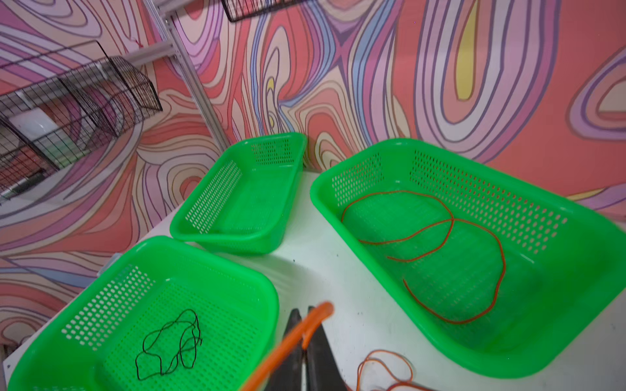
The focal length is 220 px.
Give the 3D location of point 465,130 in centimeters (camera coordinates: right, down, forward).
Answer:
(31.8, -11.6, 42.2)

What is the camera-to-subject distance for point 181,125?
29.08 inches

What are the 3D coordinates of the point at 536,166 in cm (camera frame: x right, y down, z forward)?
(42.5, -4.8, 39.4)

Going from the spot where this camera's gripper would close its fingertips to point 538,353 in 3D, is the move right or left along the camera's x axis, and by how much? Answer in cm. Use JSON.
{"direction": "right", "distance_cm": 21.5}

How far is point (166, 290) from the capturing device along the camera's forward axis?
0.470m

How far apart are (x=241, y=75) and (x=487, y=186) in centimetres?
63.7

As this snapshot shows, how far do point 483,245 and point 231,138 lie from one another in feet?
2.620

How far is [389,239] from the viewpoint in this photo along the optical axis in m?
0.420

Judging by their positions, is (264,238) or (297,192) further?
(297,192)

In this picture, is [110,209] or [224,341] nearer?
[224,341]

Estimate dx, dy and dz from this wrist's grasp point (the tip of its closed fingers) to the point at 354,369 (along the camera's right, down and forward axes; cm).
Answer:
(7.5, 17.3, 20.4)

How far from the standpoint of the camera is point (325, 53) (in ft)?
1.573

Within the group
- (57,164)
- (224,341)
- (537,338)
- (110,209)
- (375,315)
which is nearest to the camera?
(537,338)

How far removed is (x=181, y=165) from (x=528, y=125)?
889 mm

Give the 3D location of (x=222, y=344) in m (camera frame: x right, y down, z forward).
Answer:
(-0.129, 0.232, 0.362)

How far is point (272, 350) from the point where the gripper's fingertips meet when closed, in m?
0.296

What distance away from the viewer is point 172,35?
646mm

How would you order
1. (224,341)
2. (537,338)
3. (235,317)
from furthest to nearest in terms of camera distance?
(235,317)
(224,341)
(537,338)

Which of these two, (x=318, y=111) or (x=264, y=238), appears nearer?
(x=264, y=238)

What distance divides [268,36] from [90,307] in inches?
25.16

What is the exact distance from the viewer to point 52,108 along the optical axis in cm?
49.2

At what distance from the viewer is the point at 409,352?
297mm

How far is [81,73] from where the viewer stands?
50.6 cm

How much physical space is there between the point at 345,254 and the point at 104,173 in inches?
26.25

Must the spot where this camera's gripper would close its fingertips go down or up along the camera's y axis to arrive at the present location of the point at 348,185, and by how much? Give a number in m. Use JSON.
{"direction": "up", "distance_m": 0.069}

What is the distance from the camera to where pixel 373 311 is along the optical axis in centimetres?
34.4

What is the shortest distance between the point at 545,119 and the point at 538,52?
0.101m
